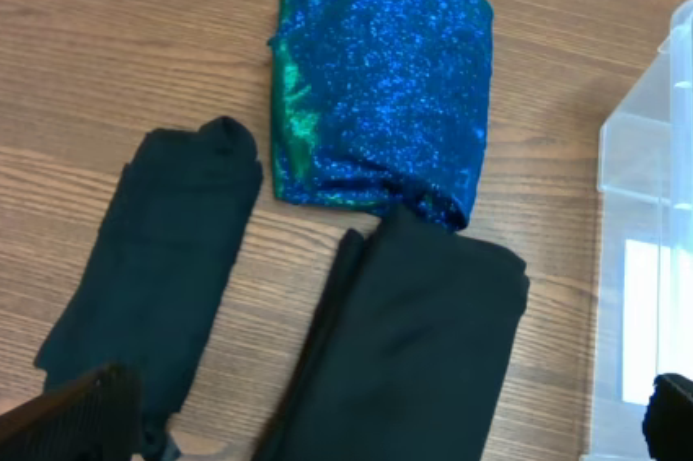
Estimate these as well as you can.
To face the sparkly blue cloth at <380, 43> head-on, the hand should translate 8mm left and 10mm up.
The black cloth at <134, 323> lies to the gripper's left.
Projected onto the approach axis, the distance from the fingertips to the sparkly blue cloth at <380, 43> comes to 318mm.
Looking down the gripper's axis, the fingertips are behind the black cloth at <134, 323> by 202mm.
